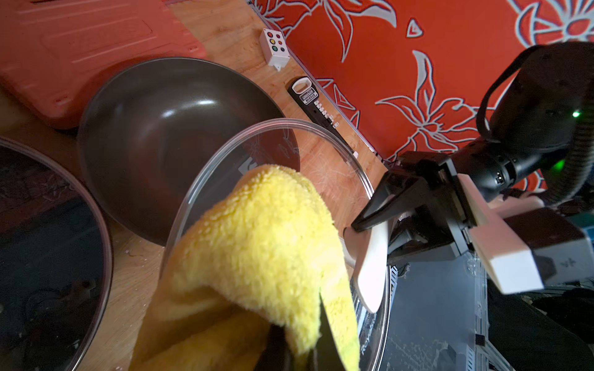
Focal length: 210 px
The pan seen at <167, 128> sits 36 centimetres from the camera.
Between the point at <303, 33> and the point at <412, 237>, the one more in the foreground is the point at <412, 237>.
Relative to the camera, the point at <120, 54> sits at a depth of 33 centimetres.
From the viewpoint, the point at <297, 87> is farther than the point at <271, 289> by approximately 53 centimetres.
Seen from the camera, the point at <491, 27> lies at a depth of 45 centimetres.
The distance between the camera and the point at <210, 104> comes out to 40 centimetres.
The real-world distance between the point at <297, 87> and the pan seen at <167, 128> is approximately 36 centimetres.
